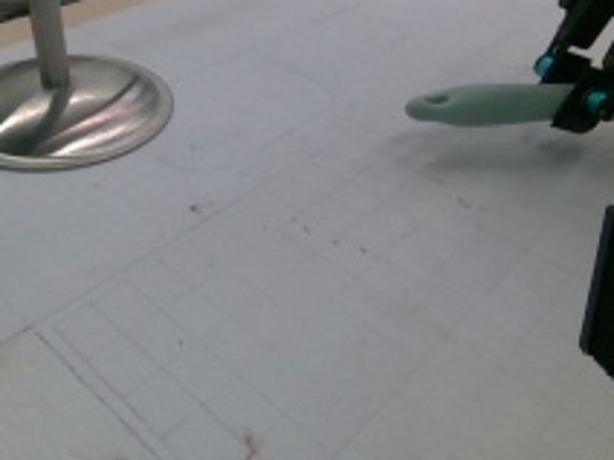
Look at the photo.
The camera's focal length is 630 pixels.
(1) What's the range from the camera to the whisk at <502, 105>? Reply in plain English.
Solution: The depth is 37.8cm.
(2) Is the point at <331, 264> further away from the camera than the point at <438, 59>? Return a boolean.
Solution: False
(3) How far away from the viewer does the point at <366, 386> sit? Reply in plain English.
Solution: Close to 25.7cm.
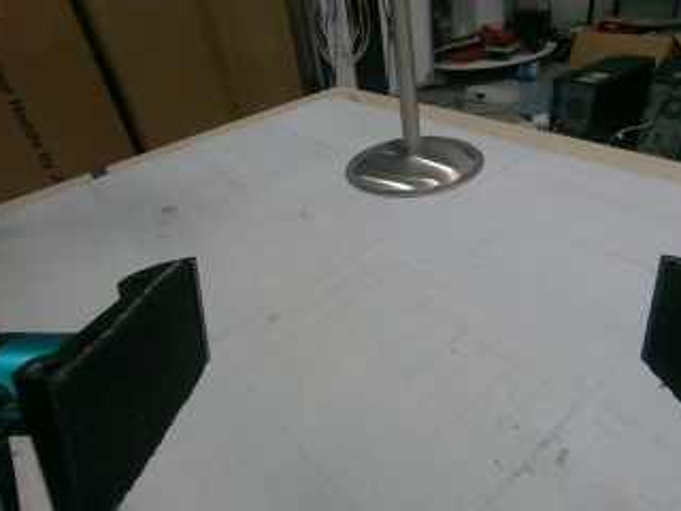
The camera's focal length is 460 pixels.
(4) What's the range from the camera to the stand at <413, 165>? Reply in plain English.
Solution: The depth is 47.9cm.
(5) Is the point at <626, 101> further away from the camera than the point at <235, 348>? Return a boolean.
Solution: True
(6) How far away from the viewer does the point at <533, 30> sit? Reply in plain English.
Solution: Close to 301.9cm.
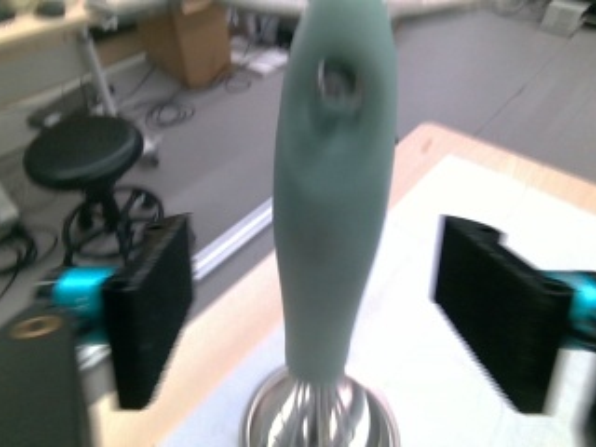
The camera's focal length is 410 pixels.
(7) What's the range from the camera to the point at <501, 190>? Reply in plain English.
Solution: The depth is 62.6cm.
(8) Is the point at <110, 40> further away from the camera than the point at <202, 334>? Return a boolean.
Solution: True
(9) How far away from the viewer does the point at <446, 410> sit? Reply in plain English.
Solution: Close to 40.1cm.
